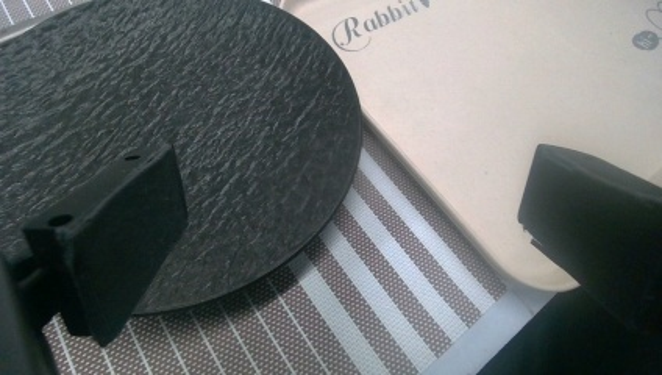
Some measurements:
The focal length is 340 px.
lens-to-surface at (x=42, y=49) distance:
19.9cm
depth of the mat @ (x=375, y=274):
17.8cm
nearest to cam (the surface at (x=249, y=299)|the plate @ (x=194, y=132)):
the surface at (x=249, y=299)
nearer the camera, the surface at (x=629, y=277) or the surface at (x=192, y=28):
the surface at (x=629, y=277)
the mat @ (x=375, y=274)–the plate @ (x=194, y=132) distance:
12.8cm
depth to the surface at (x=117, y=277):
6.4cm
